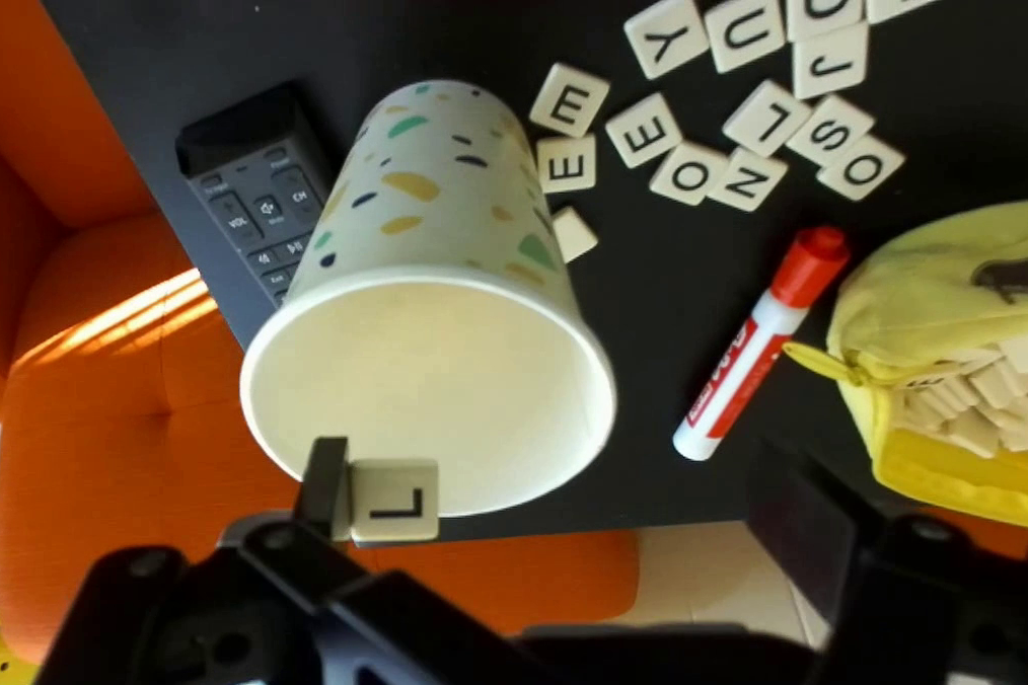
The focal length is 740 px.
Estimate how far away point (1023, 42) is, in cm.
21.0
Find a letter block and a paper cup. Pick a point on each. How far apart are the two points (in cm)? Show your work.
Letter block: at (393, 500), depth ≈ 15.2 cm
Paper cup: at (423, 218), depth ≈ 16.3 cm
Offset in the image plane ≈ 6.0 cm
Depth offset = 16.3 − 15.2 = 1.1 cm
Distance = √(offset in the image plane² + depth offset²) = √(6.0² + 1.1²) = 6.1 cm
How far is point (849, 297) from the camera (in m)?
0.254
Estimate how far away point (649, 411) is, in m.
0.339
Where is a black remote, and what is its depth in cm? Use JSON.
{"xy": [263, 193], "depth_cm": 24.4}
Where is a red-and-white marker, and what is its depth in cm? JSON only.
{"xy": [757, 349], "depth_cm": 28.1}
